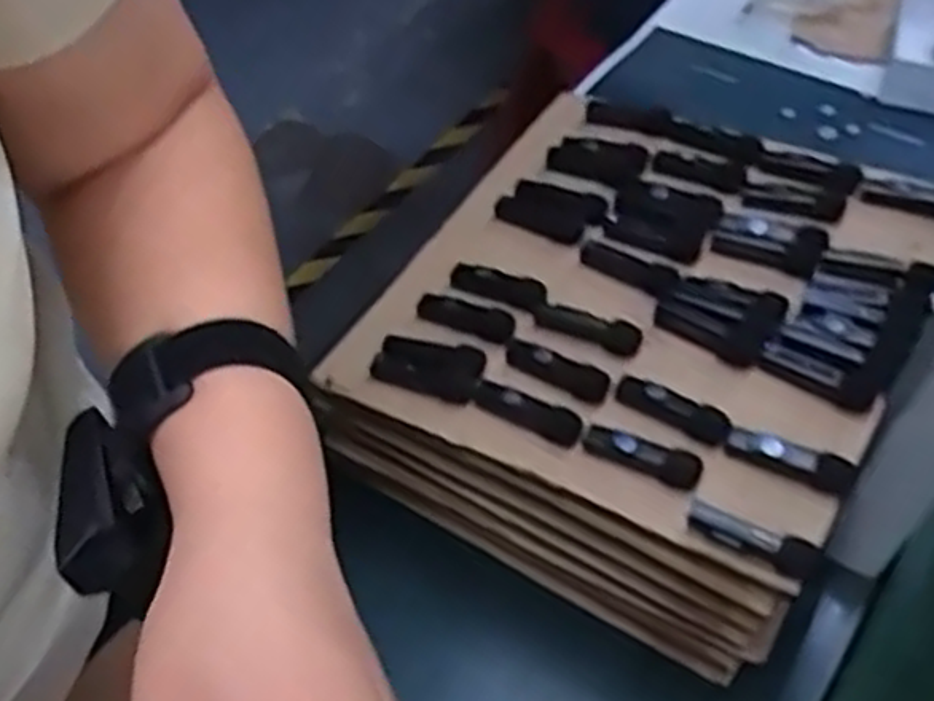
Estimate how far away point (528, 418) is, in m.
0.59
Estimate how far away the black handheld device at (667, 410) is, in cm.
58.9
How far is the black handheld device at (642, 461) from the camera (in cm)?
56.9
